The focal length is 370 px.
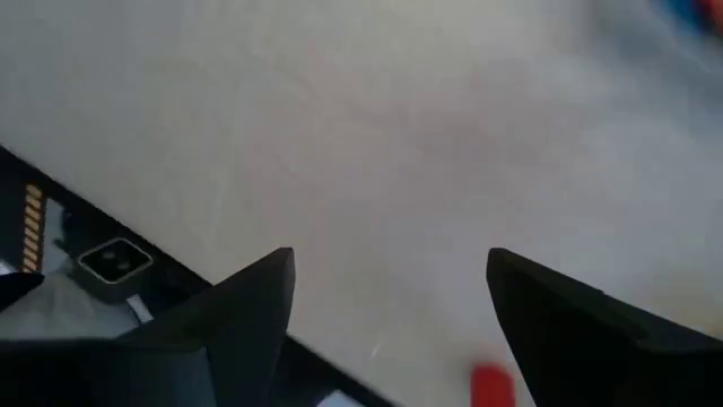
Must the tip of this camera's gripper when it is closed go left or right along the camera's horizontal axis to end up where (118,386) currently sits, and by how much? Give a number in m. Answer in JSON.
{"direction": "left", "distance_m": 0.037}

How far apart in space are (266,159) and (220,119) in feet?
0.156

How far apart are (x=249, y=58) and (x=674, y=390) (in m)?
0.272

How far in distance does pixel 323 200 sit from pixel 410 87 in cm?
10.0

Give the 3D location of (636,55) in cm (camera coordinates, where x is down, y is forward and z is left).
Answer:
(-7.5, 18.5, -14.0)

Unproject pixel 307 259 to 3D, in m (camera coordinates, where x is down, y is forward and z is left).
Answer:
(0.043, 0.291, 0.042)

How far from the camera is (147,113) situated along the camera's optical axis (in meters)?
0.303

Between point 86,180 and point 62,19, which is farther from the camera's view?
point 86,180

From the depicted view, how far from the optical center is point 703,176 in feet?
0.625

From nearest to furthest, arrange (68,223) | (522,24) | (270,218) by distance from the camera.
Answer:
(522,24)
(270,218)
(68,223)

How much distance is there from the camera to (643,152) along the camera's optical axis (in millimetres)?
196

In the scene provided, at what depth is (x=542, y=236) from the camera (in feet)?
0.742

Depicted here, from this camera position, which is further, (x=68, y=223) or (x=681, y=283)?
(x=68, y=223)

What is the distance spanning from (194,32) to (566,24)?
0.242 metres

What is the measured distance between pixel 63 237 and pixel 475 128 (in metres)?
0.420

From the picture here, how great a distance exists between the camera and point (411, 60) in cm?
22.2

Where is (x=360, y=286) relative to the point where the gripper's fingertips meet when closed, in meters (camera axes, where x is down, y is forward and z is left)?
(0.044, 0.173, 0.010)

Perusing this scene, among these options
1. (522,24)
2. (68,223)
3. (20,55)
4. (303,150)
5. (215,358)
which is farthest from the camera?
(68,223)

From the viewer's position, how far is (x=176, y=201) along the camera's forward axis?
0.321 metres

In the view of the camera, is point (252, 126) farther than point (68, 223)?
No

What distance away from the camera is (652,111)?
0.190m

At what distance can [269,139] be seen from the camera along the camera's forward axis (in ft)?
0.890

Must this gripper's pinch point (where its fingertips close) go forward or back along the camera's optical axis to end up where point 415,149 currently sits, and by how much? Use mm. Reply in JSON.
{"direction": "forward", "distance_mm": 128}

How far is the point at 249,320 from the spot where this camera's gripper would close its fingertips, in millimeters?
49

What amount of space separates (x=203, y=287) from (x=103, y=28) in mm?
229

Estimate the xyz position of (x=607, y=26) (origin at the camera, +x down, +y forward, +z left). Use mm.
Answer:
(-90, 186, -125)

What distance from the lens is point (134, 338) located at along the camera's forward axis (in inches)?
2.28
